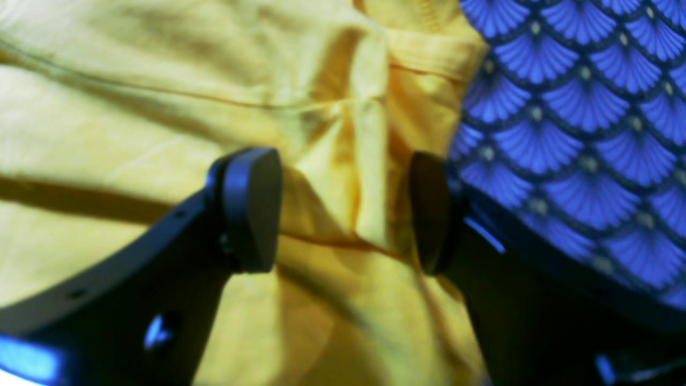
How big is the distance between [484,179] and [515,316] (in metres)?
0.071

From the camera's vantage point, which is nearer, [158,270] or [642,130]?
[158,270]

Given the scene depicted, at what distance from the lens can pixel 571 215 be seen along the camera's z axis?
119 mm

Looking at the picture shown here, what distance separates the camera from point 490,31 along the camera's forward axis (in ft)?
0.440

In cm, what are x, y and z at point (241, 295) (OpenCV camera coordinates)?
(-3.8, 3.8, 11.0)

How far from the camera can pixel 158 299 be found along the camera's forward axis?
0.064m

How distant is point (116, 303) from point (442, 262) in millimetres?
80

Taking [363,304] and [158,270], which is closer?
[158,270]

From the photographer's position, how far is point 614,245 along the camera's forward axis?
4.54 inches

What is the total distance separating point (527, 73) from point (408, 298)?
0.364 feet

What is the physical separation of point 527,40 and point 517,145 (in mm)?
50

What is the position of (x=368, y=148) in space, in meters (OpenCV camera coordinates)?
(0.009, -0.016, 0.109)

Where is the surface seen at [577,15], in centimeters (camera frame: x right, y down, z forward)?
(10.6, -8.1, 13.2)

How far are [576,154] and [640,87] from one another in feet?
0.138

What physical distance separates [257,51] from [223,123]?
34 mm

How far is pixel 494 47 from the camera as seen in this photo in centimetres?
13.3

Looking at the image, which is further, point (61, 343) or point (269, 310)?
point (269, 310)

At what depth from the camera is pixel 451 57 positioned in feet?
0.419

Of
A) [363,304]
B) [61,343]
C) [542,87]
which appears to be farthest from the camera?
[542,87]

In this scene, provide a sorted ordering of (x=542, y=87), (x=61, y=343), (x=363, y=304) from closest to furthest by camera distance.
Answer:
(x=61, y=343), (x=363, y=304), (x=542, y=87)

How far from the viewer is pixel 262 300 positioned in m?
0.110

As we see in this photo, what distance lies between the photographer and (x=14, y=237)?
122 mm

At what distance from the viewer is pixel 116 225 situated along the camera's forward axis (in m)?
0.123
